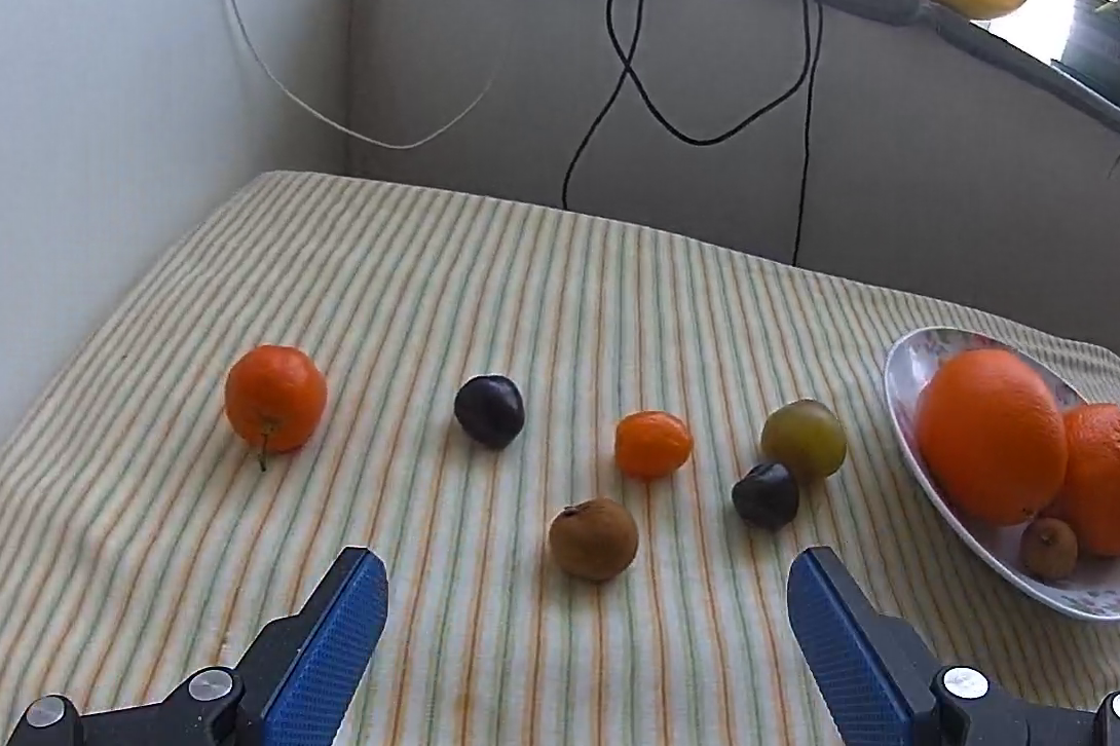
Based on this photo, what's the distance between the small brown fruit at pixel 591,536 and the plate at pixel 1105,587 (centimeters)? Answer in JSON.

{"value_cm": 22.3}

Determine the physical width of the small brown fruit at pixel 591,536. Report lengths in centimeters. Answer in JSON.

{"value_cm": 2.6}

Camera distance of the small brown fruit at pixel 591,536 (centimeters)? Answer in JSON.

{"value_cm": 18.5}

